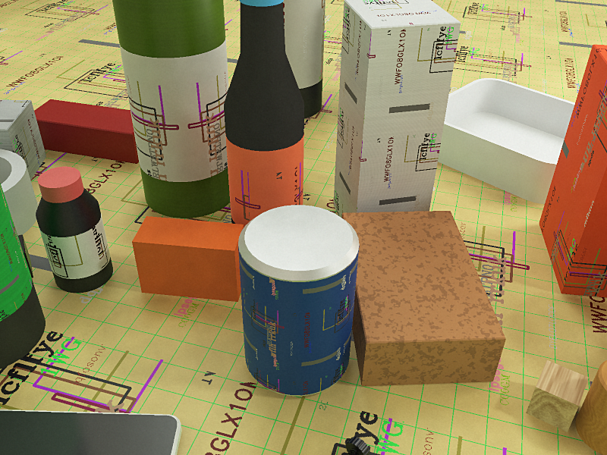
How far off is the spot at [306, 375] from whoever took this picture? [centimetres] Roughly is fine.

40

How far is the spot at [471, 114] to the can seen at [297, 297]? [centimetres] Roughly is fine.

48

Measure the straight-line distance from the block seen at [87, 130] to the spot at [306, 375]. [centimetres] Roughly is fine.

39

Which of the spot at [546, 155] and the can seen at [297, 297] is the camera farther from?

spot at [546, 155]

